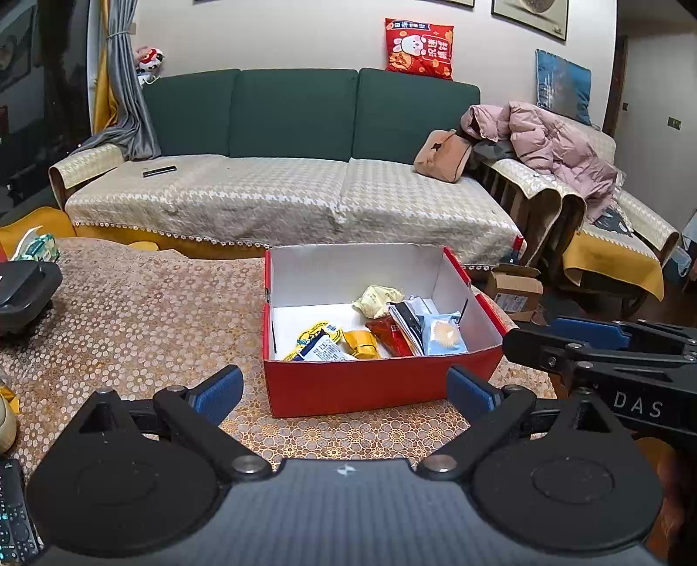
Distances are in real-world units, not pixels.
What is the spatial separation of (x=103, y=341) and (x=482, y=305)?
56.5 cm

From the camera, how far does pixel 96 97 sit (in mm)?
1163

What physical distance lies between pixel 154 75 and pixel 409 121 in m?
1.530

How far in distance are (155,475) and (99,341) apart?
0.506m

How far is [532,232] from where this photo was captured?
43.48 inches

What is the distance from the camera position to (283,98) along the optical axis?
1.384m

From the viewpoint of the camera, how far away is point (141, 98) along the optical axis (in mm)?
1246

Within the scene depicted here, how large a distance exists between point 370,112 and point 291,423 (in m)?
1.462

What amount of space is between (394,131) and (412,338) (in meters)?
1.332

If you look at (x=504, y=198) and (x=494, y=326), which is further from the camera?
(x=504, y=198)

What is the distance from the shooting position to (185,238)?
1123 millimetres

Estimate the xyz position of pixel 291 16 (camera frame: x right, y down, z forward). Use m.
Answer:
(-0.285, -1.446, 1.250)

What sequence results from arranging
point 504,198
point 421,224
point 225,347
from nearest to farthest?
point 225,347 → point 421,224 → point 504,198

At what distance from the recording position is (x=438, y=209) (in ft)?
3.448

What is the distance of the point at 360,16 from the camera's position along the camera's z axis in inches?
49.12

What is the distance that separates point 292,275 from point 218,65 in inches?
65.00

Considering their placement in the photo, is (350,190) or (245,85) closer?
(350,190)

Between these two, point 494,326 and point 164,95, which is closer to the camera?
point 494,326

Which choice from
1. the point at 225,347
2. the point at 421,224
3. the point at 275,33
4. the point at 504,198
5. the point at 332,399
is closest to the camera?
the point at 332,399

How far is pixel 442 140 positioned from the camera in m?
1.304

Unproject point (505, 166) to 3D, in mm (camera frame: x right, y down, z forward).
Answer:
(657, -508, 1156)

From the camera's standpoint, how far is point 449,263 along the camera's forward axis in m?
0.479

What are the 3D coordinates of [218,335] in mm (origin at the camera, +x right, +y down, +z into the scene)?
(-186, 66, 454)
